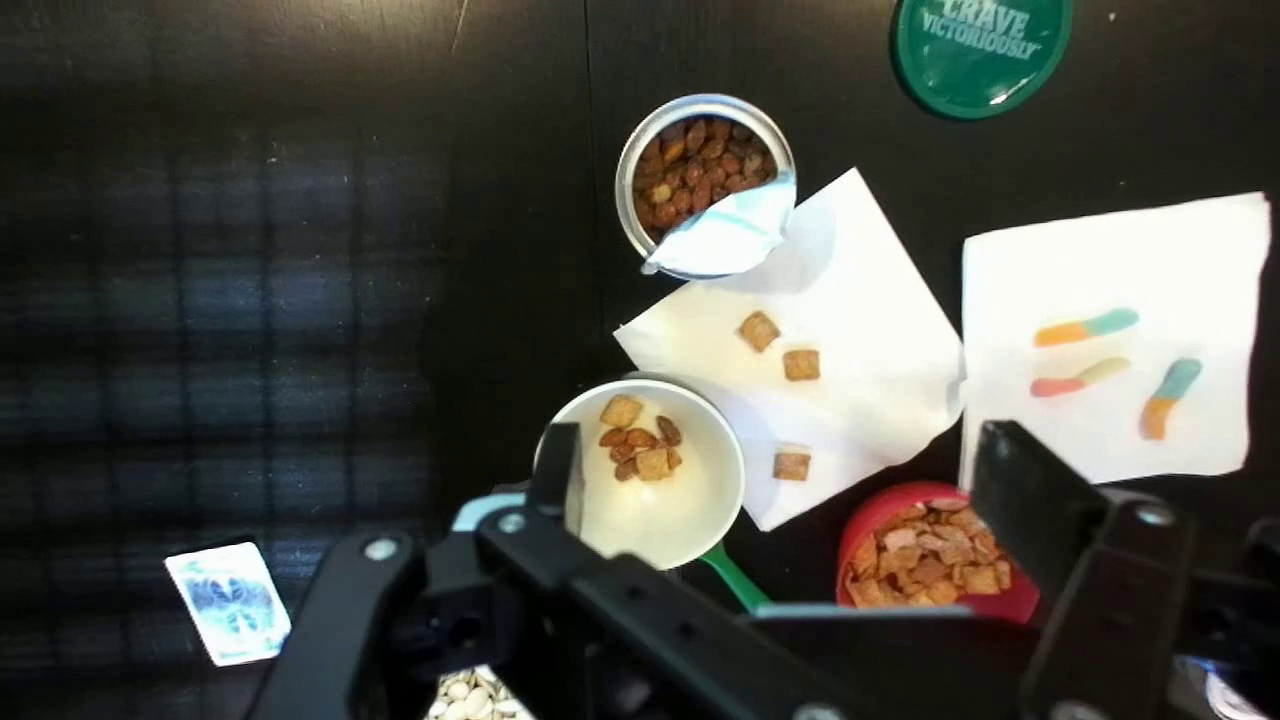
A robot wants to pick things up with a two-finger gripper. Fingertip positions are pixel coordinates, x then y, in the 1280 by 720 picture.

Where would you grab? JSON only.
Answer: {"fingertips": [[707, 178], [751, 281]]}

